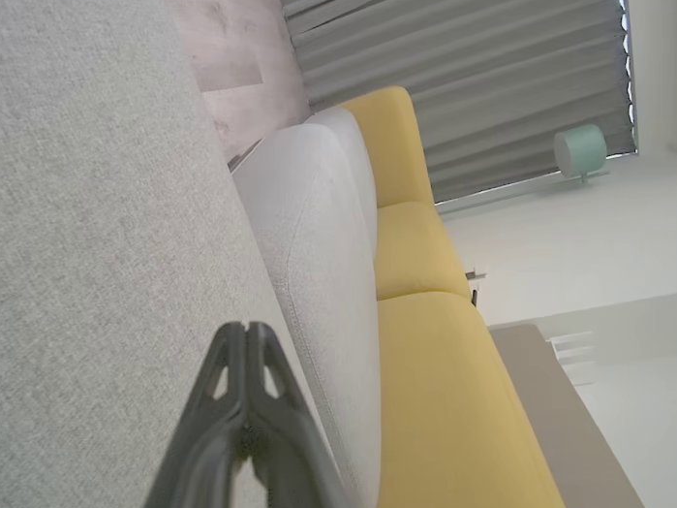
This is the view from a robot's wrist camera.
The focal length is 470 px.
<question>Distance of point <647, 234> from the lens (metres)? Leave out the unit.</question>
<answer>2.42</answer>
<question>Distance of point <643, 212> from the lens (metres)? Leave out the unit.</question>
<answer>2.66</answer>
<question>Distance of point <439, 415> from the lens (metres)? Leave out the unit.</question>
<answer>1.12</answer>
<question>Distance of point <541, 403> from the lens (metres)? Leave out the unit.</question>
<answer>1.54</answer>
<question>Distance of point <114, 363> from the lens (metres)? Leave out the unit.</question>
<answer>0.16</answer>
